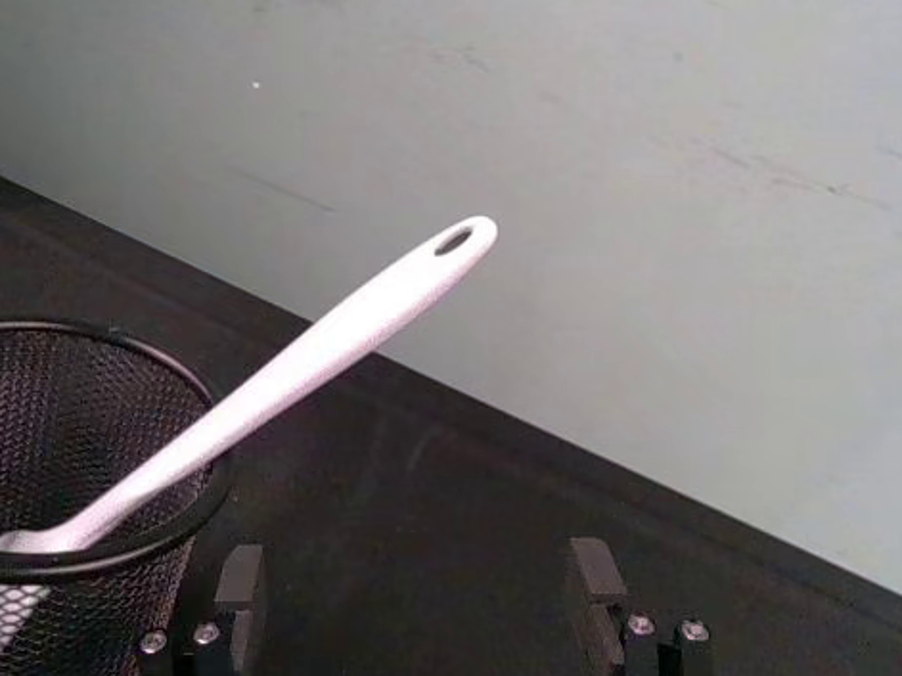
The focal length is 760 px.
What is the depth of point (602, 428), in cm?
75.3
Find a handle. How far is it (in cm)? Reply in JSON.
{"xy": [414, 282], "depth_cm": 17.8}
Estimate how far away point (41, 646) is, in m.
0.16
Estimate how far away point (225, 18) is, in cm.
72.0
